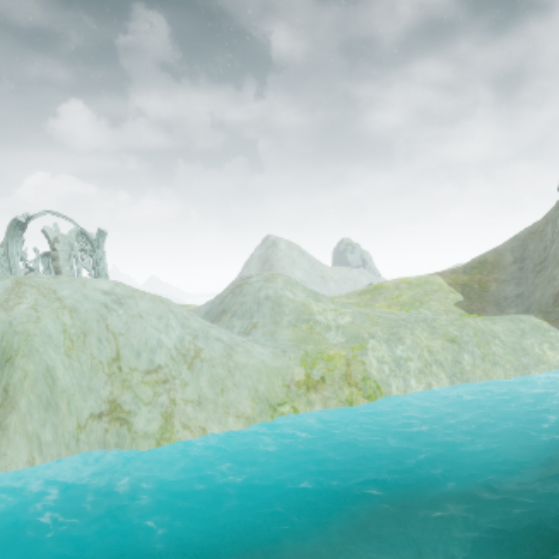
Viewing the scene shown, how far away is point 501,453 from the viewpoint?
1109 inches

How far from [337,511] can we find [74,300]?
17697mm

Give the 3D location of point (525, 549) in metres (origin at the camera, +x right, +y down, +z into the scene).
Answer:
(12.53, 13.80, 24.61)

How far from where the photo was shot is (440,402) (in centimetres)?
3300

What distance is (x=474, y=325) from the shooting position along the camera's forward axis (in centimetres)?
3853

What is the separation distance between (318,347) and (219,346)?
6.77 meters

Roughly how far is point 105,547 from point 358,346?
19403mm

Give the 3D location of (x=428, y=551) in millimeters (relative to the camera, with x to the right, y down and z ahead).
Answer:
(7314, 13524, 24674)

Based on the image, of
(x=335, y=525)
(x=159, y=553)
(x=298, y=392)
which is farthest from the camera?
(x=298, y=392)

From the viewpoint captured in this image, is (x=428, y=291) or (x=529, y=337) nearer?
(x=529, y=337)

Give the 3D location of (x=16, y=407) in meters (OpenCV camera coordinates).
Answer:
(-12.07, 6.25, 27.44)

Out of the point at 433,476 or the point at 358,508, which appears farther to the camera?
the point at 433,476

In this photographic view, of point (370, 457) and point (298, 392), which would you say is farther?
point (298, 392)

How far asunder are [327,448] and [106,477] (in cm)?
1104

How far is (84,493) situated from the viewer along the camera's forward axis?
88.2ft

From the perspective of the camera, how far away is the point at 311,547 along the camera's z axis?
76.4ft

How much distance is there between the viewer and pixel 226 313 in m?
40.9

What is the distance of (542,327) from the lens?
132ft

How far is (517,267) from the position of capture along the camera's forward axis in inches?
2045

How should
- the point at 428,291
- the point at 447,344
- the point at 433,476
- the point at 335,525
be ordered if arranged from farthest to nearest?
the point at 428,291, the point at 447,344, the point at 433,476, the point at 335,525

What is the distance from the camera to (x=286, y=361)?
1319 inches

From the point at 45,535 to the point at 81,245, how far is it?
130ft

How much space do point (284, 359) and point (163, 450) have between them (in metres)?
9.47
